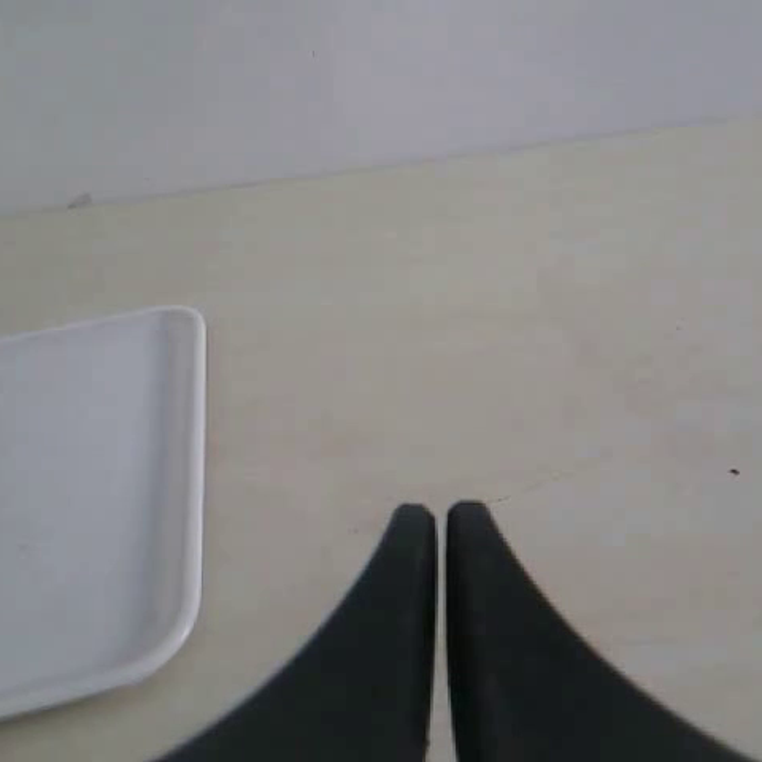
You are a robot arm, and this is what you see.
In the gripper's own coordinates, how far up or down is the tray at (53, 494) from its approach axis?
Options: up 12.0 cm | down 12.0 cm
down 12.0 cm
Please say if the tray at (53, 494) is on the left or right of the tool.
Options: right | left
left
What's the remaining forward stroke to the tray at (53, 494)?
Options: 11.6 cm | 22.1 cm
22.1 cm
